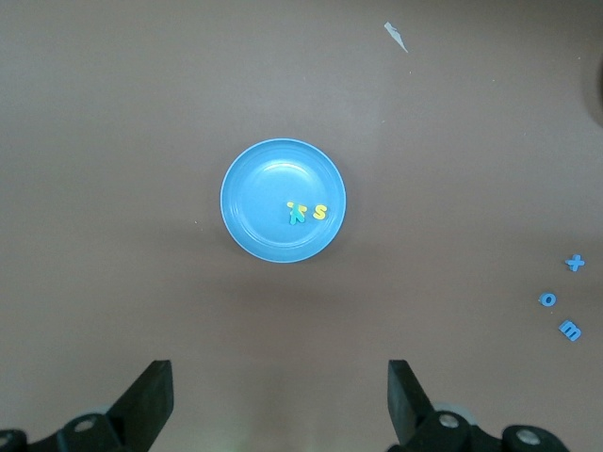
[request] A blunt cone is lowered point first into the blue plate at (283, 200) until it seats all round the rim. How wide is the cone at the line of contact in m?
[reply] approx. 0.185 m
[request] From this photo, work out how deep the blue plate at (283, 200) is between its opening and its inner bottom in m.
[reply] approx. 0.020 m
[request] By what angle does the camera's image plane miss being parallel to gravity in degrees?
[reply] approx. 80 degrees
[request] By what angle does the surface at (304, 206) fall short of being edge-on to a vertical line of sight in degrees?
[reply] approx. 82 degrees
